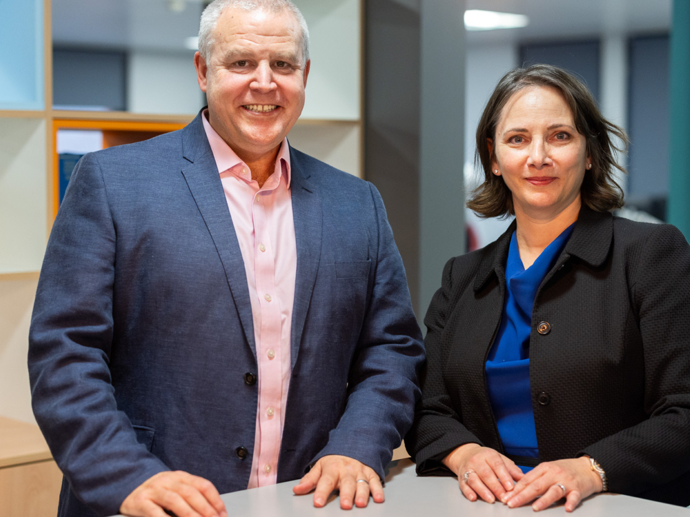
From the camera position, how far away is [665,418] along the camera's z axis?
1599 mm

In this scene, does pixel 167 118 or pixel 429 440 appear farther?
pixel 167 118

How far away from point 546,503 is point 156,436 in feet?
2.30

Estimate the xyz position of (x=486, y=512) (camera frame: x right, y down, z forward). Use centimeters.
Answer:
(22, 40, 146)

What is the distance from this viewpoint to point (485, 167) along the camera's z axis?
2.00 metres

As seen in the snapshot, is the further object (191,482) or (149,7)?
(149,7)

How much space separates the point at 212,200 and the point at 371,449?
532mm

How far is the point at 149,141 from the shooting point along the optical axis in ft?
5.94

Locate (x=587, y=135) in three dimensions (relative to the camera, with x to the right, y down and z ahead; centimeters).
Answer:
(47, -24, 181)

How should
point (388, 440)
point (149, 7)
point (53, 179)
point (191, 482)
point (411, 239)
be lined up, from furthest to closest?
point (149, 7), point (411, 239), point (53, 179), point (388, 440), point (191, 482)

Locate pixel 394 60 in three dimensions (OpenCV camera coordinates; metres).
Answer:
(0.19, -0.75, 3.56)

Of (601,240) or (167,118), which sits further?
(167,118)

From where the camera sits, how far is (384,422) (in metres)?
1.72

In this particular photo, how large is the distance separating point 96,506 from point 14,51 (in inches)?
74.2

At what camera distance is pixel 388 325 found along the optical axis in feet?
6.14

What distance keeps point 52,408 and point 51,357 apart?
0.09 m

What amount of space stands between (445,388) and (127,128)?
1.75 metres

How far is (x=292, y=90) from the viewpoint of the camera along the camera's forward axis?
5.75ft

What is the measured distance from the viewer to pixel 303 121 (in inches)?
139

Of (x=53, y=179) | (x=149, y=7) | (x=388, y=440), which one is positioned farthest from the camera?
(x=149, y=7)

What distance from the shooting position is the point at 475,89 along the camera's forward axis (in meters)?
12.9

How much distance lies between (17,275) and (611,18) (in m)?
9.10

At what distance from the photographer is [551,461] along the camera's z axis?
161 centimetres
